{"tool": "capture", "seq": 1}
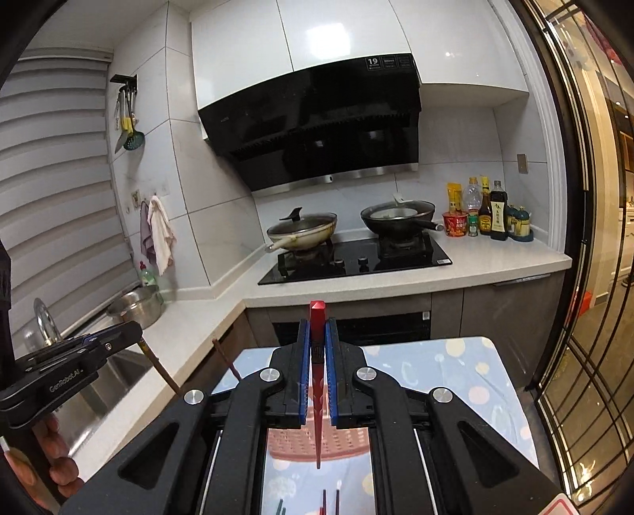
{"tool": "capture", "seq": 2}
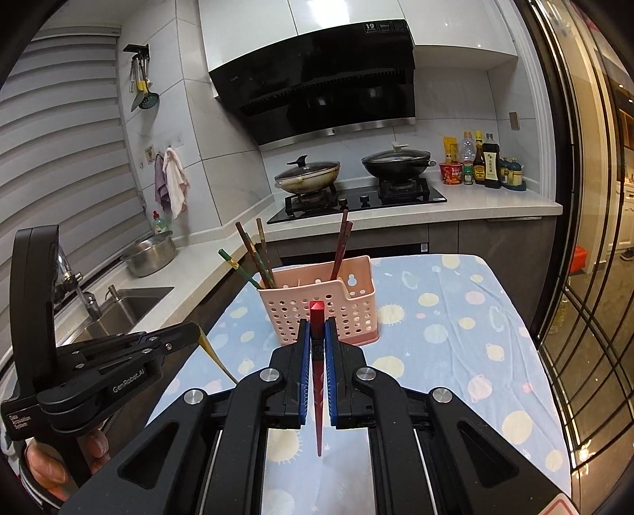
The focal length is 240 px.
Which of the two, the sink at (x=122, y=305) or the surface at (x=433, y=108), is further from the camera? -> surface at (x=433, y=108)
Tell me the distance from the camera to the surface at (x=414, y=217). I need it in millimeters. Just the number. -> 803
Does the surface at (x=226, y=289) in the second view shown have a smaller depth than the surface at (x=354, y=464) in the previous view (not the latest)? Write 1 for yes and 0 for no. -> 0
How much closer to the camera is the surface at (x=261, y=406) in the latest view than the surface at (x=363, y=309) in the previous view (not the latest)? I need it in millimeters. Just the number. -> 757
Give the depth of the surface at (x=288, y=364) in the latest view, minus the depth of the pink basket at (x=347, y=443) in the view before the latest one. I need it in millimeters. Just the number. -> -225
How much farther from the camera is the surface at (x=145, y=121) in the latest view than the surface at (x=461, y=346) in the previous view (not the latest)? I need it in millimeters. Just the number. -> 299
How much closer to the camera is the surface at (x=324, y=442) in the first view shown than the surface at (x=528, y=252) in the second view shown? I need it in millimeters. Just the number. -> 447
